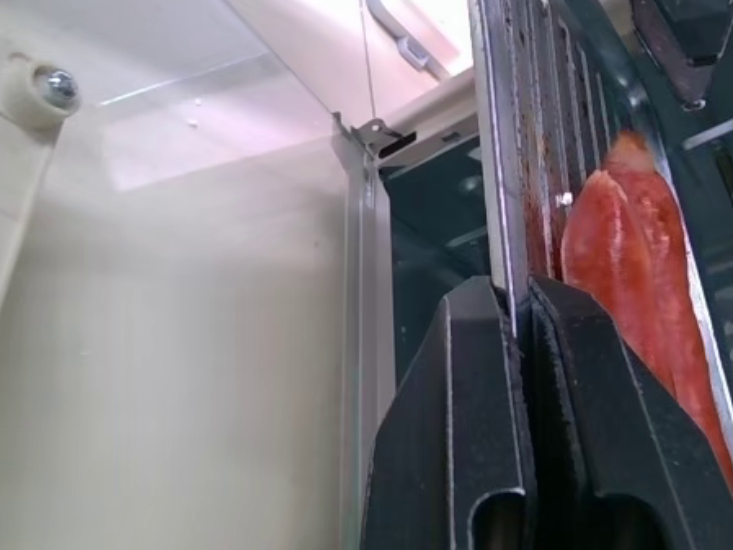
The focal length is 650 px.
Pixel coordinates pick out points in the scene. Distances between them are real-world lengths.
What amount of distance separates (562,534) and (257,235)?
0.717 feet

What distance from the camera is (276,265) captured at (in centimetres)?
26.8

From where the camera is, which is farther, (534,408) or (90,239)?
(90,239)

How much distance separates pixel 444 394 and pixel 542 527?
1.7 centimetres

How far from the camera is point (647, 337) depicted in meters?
0.111

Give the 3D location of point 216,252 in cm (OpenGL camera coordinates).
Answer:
(-5.6, 0.9, -24.4)

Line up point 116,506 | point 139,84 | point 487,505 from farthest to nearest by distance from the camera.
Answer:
point 139,84
point 116,506
point 487,505

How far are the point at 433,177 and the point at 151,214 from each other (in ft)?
0.379

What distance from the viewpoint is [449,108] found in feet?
0.814

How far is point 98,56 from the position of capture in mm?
232

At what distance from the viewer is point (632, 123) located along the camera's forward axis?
20.0 centimetres

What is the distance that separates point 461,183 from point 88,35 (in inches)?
6.07

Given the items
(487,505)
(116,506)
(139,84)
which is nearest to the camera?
(487,505)

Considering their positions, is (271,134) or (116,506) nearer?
(116,506)

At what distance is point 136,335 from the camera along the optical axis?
20.3cm

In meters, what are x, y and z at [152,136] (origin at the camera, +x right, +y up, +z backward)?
(-0.078, 0.051, -0.240)

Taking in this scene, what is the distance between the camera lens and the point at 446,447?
0.201ft

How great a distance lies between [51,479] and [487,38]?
0.147 metres

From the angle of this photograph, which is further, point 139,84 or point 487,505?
point 139,84

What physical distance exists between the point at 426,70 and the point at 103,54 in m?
0.295

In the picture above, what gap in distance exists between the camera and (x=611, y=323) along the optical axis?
0.073 meters

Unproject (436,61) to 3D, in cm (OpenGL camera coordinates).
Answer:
(5.4, 16.3, -48.4)

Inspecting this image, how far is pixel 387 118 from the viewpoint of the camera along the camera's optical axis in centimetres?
25.6
